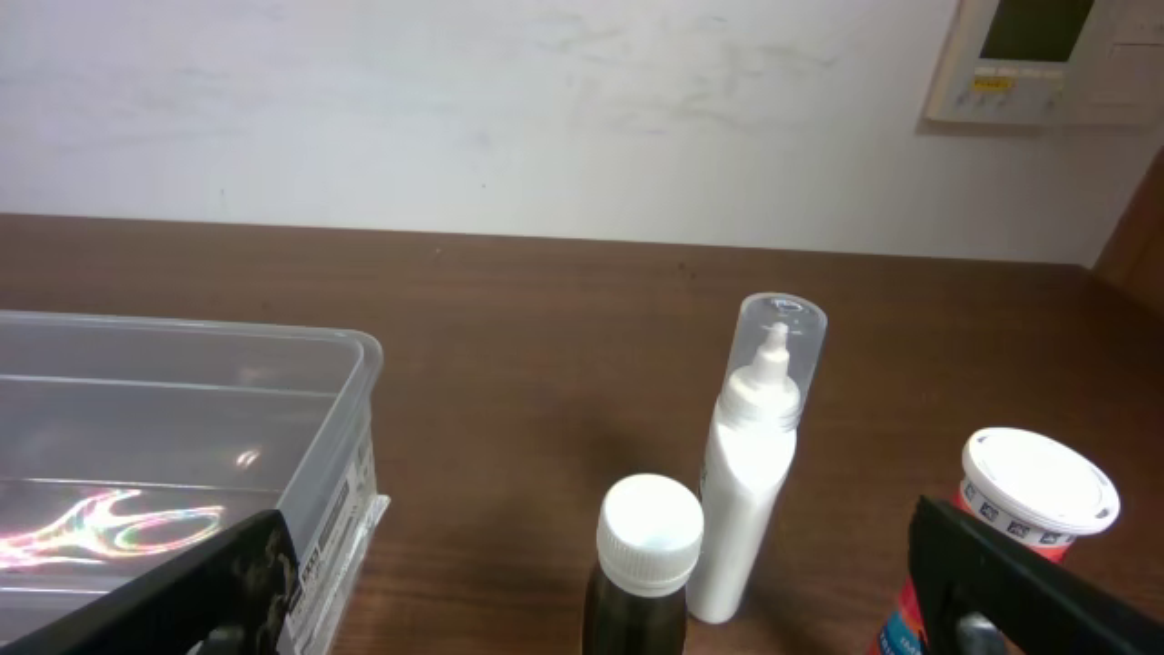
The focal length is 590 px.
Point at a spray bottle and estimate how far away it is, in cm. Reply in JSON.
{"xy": [782, 324], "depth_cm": 20.6}
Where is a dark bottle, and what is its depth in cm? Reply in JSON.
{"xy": [652, 515], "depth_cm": 16.6}
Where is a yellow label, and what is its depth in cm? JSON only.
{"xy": [988, 84], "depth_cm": 51.2}
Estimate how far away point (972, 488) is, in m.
0.155
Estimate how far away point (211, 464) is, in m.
0.296
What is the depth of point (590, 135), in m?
0.562
